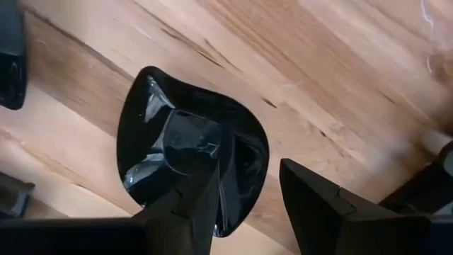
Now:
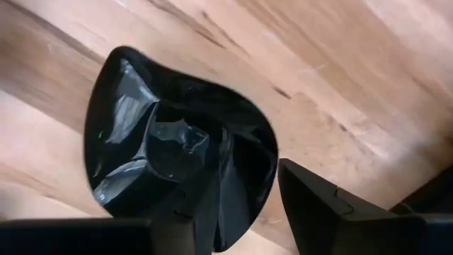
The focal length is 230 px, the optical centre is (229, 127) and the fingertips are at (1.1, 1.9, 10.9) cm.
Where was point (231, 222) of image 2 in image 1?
[231, 212]
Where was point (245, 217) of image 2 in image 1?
[241, 210]
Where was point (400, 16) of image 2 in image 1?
[363, 42]
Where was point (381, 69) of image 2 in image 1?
[351, 84]
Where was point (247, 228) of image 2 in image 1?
[243, 219]
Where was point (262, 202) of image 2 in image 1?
[255, 198]
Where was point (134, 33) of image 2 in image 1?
[153, 56]
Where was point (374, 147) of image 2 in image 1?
[351, 151]
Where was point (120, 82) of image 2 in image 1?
[147, 93]
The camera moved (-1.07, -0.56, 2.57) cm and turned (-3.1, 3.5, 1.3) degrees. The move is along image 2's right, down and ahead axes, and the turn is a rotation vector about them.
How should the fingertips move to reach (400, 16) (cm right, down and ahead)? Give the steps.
In image 1: (363, 42)
Lens distortion: small
Without the rotation = (363, 42) rotated by (3.1, -3.5, -1.3) degrees = (345, 28)
Parallax in x = 345 - 400 = -55 px
Pixels from centre = 345 - 229 = 116 px
Depth = (focal length * move right - pixels from centre * move ahead) / parallax = (230 * (-1.07) - 116 * 2.57) / (-55) = (-246.1 - 298.12) / (-55) = -544.22 / (-55) = 9.9 cm
Right of the camera: about 7.5 cm
Down from the camera: about -4.9 cm
Offset = (right, down, depth) - fingertips = (7.5, -4.9, 9.9) - (1.1, 1.9, 10.9) = (6.4, -6.8, -1.0) cm
Is that point where the fingertips would close? no
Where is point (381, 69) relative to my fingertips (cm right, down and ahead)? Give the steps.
In image 1: (351, 84)
Lens distortion: small
Without the rotation = (351, 84) rotated by (3.1, -3.5, -1.3) degrees = (334, 70)
Parallax in x = 334 - 381 = -47 px
Pixels from centre = 334 - 229 = 105 px
Depth = (focal length * move right - pixels from centre * move ahead) / parallax = (230 * (-1.07) - 105 * 2.57) / (-47) = (-246.1 - 269.85) / (-47) = -515.95 / (-47) = 11.0 cm
Right of the camera: about 7.4 cm
Down from the camera: about -2.9 cm
Offset = (right, down, depth) - fingertips = (7.4, -2.9, 11.0) - (1.1, 1.9, 10.9) = (6.3, -4.8, 0.1) cm
Is that point where the fingertips would close? no
